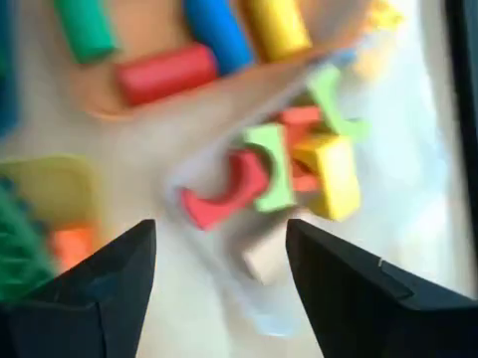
Input: How much does the wrist need to advance for the fingertips to be even with the blocks at (278,170)?
a: 24.3 inches b: 14.5 inches c: 8.7 inches d: 5.2 inches
Output: d
Input: Measure the sideways offset of the blocks at (278,170) from the jaws.
a: right by 1.9 inches b: left by 1.9 inches
Output: a
